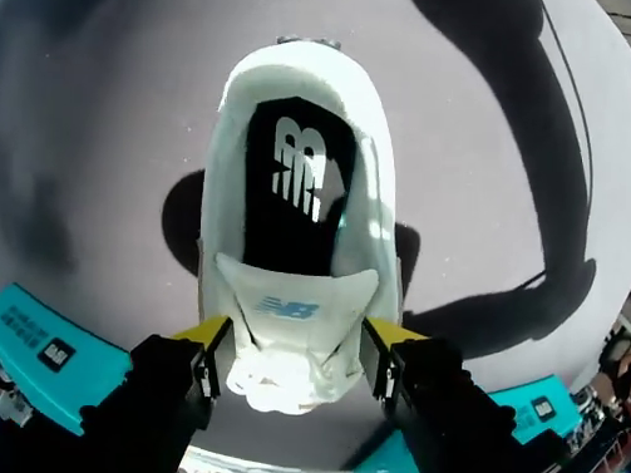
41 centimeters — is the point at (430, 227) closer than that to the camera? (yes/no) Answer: Yes
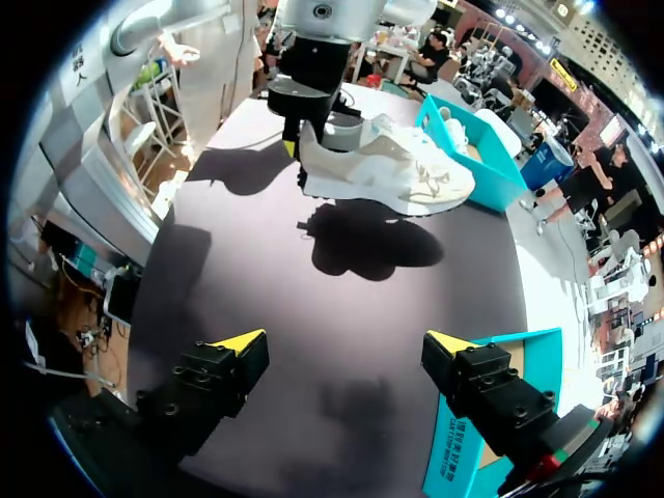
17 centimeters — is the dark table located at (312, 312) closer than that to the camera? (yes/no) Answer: No
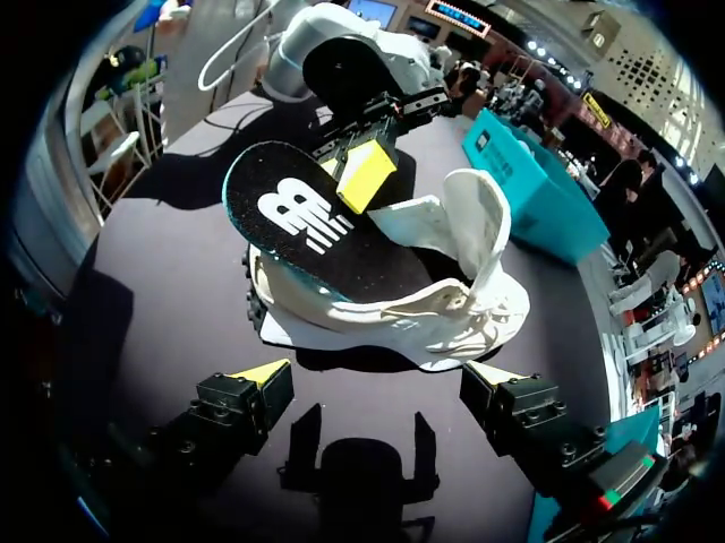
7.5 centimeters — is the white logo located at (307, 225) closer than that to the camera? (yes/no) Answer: No
